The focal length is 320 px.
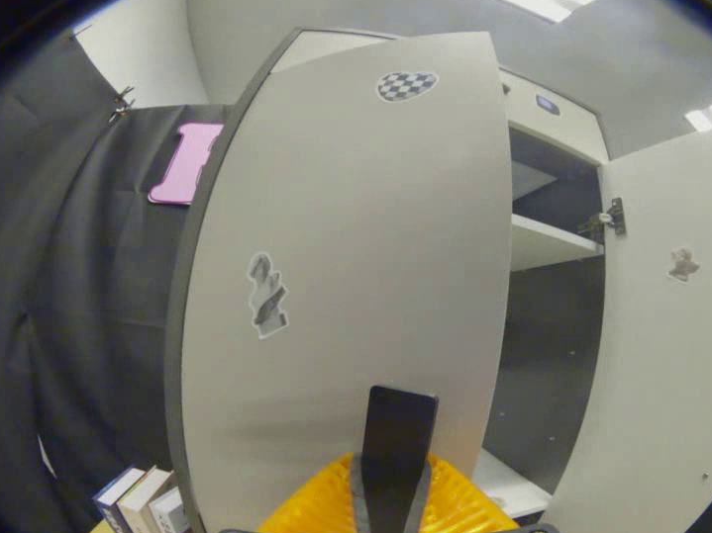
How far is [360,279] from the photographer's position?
150 mm

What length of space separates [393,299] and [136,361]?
68.9 centimetres

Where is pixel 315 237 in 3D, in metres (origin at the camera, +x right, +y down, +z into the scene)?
(-0.017, -0.014, 0.131)

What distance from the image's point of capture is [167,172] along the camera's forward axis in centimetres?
67.4

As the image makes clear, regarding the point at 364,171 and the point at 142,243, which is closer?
the point at 364,171

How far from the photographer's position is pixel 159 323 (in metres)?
0.580

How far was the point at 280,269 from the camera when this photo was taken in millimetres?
129

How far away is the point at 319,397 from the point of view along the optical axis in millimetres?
120

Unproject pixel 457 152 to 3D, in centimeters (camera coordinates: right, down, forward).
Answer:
(5.6, -7.6, 16.5)

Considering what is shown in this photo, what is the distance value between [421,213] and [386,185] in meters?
0.024

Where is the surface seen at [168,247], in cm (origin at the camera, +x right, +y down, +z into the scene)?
(-41.9, -6.1, 62.2)

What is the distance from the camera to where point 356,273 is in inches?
5.91

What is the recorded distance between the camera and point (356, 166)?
159 mm

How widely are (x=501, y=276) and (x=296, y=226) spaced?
106mm

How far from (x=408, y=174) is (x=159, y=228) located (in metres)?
0.675

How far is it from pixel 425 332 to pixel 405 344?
0.012 m

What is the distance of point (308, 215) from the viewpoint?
0.132 m

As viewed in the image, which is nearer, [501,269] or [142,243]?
[501,269]

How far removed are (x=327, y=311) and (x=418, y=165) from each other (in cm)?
10.1

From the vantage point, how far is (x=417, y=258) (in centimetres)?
15.3
